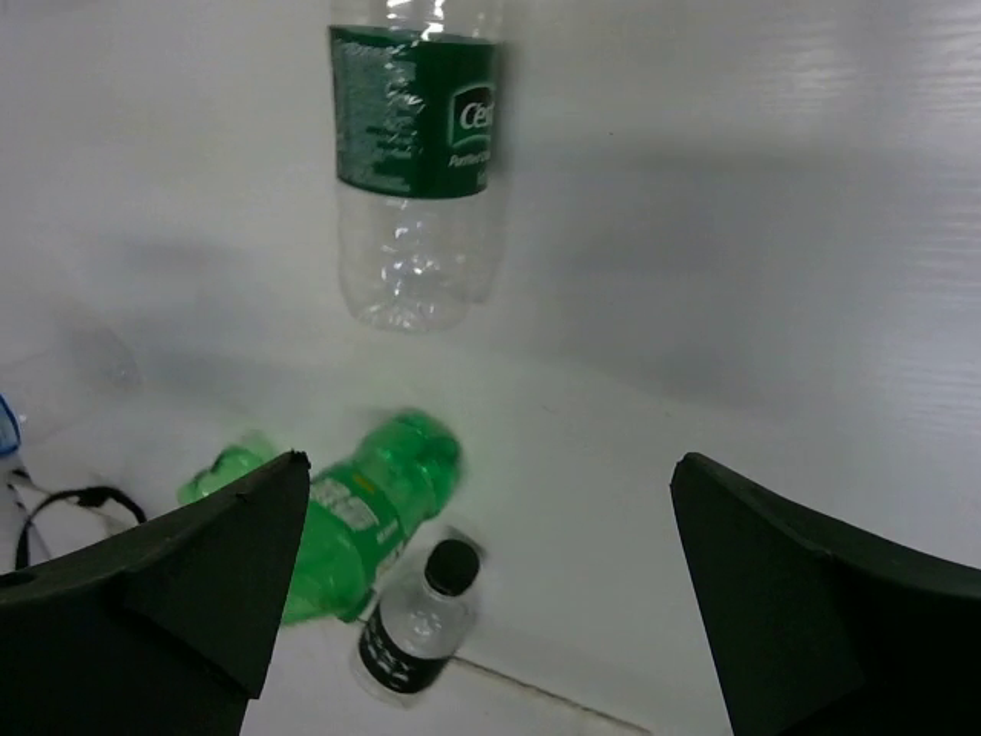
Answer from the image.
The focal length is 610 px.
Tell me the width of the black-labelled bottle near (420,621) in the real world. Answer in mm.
59
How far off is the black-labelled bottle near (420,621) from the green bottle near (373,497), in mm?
120
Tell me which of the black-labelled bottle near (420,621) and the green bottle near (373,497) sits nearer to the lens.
green bottle
